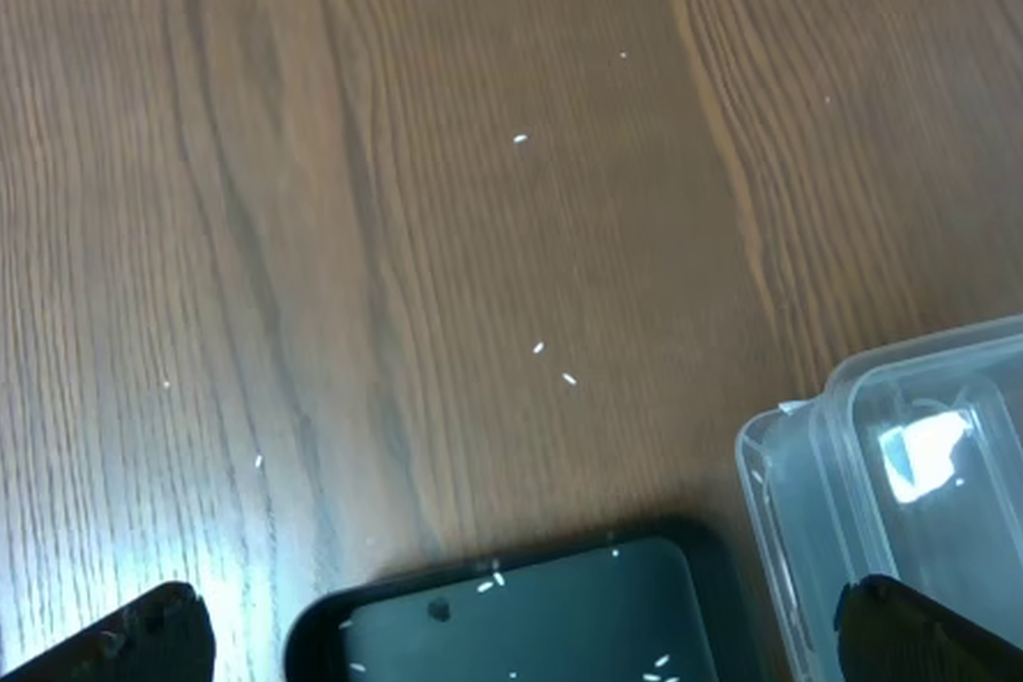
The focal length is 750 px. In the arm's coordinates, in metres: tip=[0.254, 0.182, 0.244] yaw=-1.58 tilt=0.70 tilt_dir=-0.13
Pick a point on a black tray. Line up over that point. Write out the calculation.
Black tray: pixel (475, 664)
Spot straight below the gripper: (460, 562)
Offset right in the image ≈ 0.007 m
Offset up in the image ≈ -0.044 m
Image right, in the arm's axes = (cos(yaw), sin(yaw)) = (cos(-1.58), sin(-1.58)) = (-0.009, -1.000)
Image up, in the arm's axes = (-sin(yaw), cos(yaw)) = (1.000, -0.009)
Move = offset right × image right + offset up × image up = 0.007 × (-0.009, -1.000) + (-0.044) × (1.000, -0.009) = (-0.044, -0.007) m
New position = tip + move = (0.254, 0.182) + (-0.044, -0.007) = (0.210, 0.175) m
Length of the move = √((-0.044)² + (-0.007)²) = 0.045 m
Lined up before the move (within 0.02 m)? 0.045 ≥ 0.02, so no
